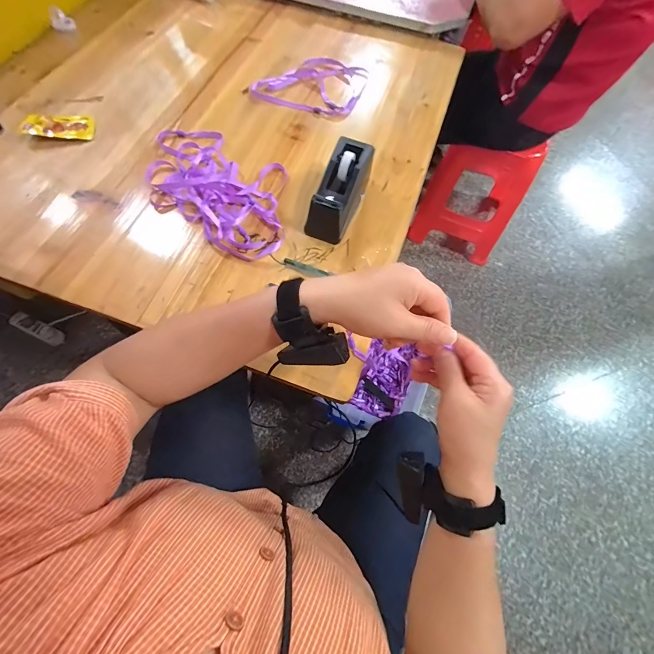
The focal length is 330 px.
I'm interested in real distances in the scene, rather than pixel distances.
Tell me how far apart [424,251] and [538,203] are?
0.666m

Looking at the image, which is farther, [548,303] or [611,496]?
[548,303]

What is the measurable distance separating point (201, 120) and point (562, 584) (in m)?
1.505

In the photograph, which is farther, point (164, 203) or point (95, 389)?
point (164, 203)

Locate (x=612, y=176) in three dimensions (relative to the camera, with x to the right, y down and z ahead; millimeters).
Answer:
(1490, -783, 1732)

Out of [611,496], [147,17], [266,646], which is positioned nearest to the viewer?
[266,646]

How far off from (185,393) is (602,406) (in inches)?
56.82

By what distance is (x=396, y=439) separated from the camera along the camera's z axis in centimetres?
57.8

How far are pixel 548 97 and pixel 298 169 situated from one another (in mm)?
796

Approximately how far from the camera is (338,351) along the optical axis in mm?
320

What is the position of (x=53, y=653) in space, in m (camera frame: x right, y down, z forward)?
(-0.137, 0.163, 0.162)

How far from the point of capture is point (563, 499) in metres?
1.051

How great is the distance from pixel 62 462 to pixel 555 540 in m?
1.302

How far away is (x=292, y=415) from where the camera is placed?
1.099 meters

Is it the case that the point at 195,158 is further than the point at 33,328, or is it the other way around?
the point at 33,328

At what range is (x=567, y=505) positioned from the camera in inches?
41.28

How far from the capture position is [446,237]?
1.455 metres

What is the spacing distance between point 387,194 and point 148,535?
1.794 ft

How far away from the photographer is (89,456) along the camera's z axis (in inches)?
9.93

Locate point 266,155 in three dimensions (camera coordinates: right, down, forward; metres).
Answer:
(-0.106, -0.297, 0.572)

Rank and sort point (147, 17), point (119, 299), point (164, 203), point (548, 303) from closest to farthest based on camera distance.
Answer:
1. point (119, 299)
2. point (164, 203)
3. point (147, 17)
4. point (548, 303)

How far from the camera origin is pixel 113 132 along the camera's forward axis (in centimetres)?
58.7

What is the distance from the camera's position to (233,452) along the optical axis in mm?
628
